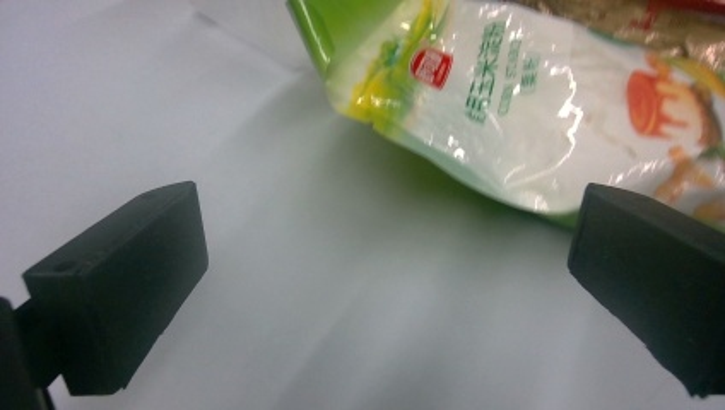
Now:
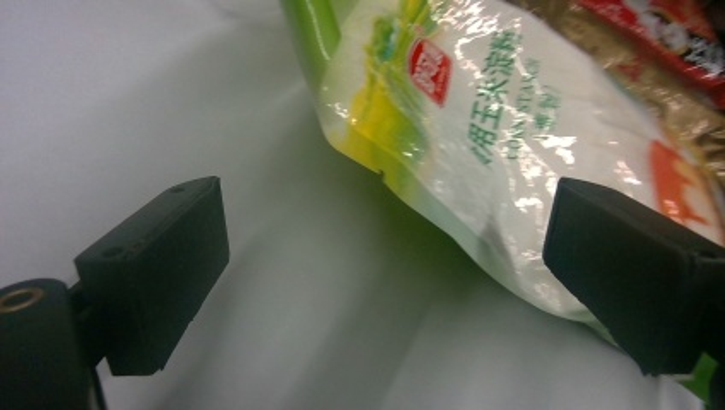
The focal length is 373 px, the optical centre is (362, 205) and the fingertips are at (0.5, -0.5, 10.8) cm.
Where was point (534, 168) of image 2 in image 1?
[519, 113]
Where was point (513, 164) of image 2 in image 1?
[502, 117]
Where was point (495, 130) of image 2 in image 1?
[489, 97]
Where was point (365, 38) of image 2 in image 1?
[373, 55]
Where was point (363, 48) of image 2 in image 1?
[370, 61]
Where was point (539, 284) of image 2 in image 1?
[523, 193]
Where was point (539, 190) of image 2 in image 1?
[525, 131]
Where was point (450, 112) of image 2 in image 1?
[448, 92]
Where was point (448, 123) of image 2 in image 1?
[446, 100]
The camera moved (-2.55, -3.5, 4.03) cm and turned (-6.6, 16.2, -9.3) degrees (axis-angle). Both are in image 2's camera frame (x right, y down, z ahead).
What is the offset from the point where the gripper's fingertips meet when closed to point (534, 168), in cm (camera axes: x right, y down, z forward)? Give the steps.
Same point in image 1: (519, 113)
Lens distortion: small
With the camera's turn undone = (519, 113) rotated by (6.6, -16.2, 9.3) degrees = (424, 93)
Parallax in x = 424 - 534 = -110 px
Pixels from centre = 424 - 362 = 62 px
Depth = (focal length * move right - pixels from centre * move ahead) / parallax = (373 * (-2.55) - 62 * 4.03) / (-110) = (-951.15 - 249.86) / (-110) = -1201.01 / (-110) = 10.9 cm
Right of the camera = (x - centre x) * depth / focal length = (534 - 362) * 10.9 / 373 = 5.0 cm
Down from the camera = (y - centre y) * depth / focal length = (168 - 205) * 10.9 / 373 = -1.1 cm
From the fingertips = (right, down, depth) - fingertips = (5.0, -1.1, 10.9) - (0.5, -0.5, 10.8) = (4.5, -0.6, 0.1) cm
Would the fingertips close on that exact spot? maybe
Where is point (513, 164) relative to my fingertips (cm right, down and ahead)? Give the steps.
Same point in image 1: (502, 117)
Lens distortion: small
With the camera's turn undone = (502, 117) rotated by (6.6, -16.2, 9.3) degrees = (408, 93)
Parallax in x = 408 - 513 = -105 px
Pixels from centre = 408 - 362 = 46 px
Depth = (focal length * move right - pixels from centre * move ahead) / parallax = (373 * (-2.55) - 46 * 4.03) / (-105) = (-951.15 - 185.38) / (-105) = -1136.53 / (-105) = 10.8 cm
Right of the camera = (x - centre x) * depth / focal length = (513 - 362) * 10.8 / 373 = 4.4 cm
Down from the camera = (y - centre y) * depth / focal length = (164 - 205) * 10.8 / 373 = -1.2 cm
From the fingertips = (right, down, depth) - fingertips = (4.4, -1.2, 10.8) - (0.5, -0.5, 10.8) = (3.9, -0.7, 0.0) cm
Would the fingertips close on that exact spot? maybe
